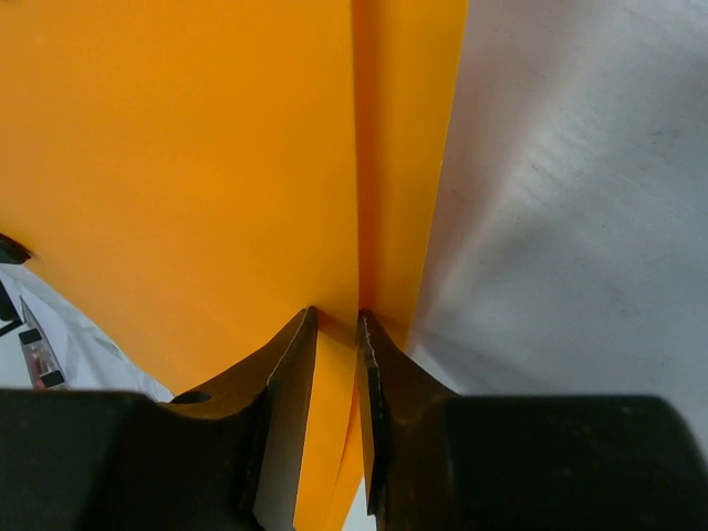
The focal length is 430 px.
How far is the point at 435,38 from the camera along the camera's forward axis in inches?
3.92

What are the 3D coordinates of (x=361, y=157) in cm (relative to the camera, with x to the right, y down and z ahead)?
(0.2, -3.2, 12.0)

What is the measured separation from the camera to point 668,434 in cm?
3.2

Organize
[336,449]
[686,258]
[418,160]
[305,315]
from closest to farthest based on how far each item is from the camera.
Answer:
[686,258] → [418,160] → [305,315] → [336,449]

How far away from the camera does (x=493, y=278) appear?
0.123 m

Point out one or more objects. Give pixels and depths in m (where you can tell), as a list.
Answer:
- orange folder (199, 167)
- desk (575, 221): 0.104 m

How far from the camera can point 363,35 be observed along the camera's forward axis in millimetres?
104

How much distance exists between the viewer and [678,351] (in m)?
0.097

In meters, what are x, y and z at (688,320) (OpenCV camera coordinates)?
(0.073, 0.011, 0.094)

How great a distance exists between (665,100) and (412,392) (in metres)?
0.076

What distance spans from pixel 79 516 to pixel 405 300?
0.112m

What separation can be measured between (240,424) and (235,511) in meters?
0.014

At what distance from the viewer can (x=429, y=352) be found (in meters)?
0.149

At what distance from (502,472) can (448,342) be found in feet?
0.361

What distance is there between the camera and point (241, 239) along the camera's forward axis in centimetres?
16.2

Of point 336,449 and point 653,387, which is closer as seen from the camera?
point 653,387

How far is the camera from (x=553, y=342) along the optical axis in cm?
11.7

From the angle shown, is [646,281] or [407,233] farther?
[407,233]
